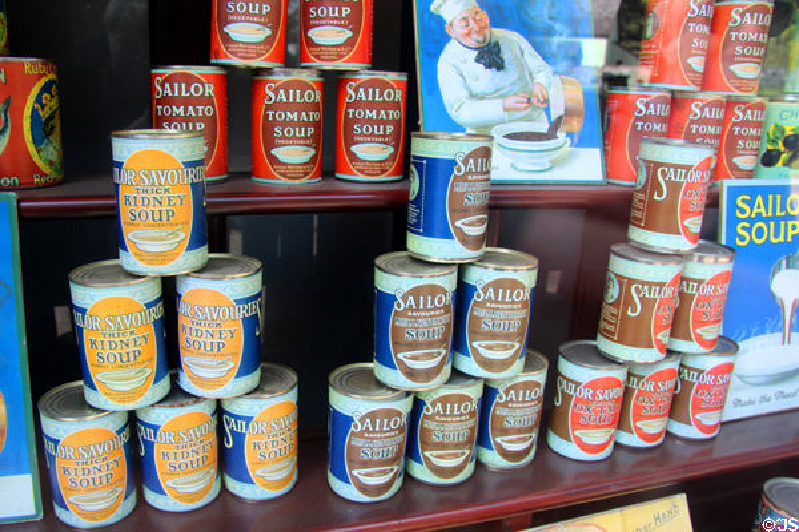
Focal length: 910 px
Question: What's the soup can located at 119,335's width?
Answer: 67 millimetres

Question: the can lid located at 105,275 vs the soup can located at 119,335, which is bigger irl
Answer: the soup can

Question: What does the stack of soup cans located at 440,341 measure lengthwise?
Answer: 292 millimetres

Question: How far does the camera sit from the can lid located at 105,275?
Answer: 713 millimetres

